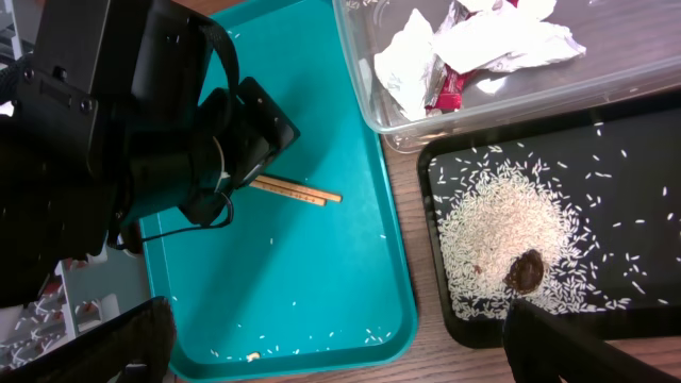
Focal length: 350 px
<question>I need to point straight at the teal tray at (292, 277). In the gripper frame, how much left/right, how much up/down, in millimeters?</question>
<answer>left 52, down 174</answer>
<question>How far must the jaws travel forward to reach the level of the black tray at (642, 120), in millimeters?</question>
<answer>228</answer>
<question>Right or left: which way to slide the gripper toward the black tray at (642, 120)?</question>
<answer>right</answer>
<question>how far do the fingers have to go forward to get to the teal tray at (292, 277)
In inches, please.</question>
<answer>9.2</answer>
